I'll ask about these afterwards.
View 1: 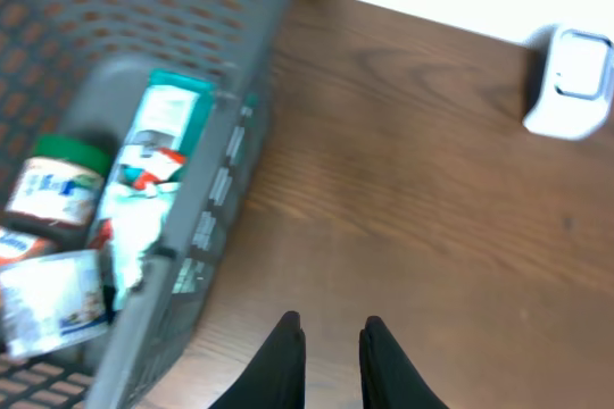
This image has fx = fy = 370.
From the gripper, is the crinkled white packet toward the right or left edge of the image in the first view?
left
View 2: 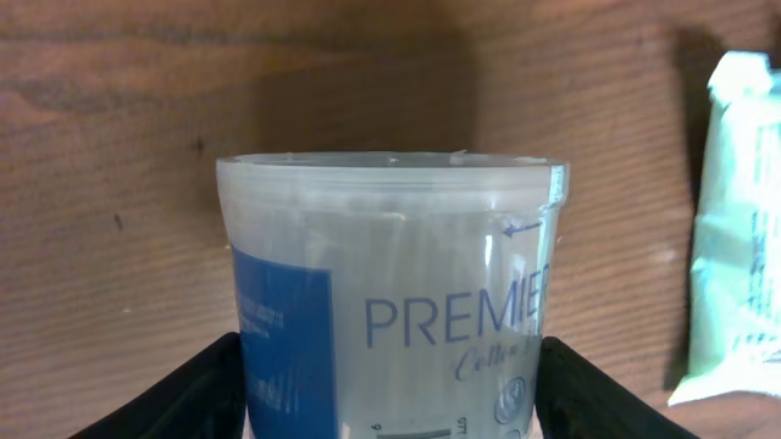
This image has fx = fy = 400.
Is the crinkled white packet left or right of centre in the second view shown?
right
